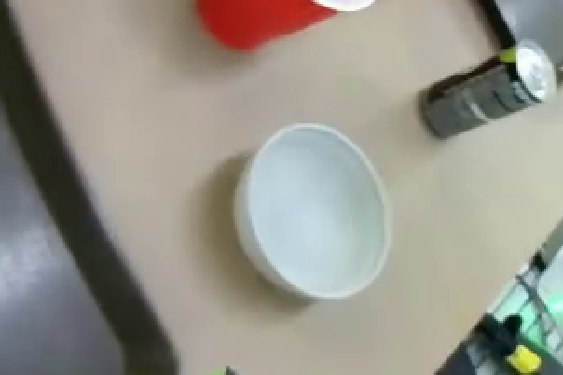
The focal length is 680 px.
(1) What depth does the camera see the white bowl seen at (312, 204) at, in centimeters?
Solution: 48.6 cm
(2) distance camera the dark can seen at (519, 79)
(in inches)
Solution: 21.0 in
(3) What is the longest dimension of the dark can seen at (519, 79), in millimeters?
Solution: 128 mm
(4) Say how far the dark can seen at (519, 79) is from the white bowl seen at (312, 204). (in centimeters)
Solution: 19.2 cm
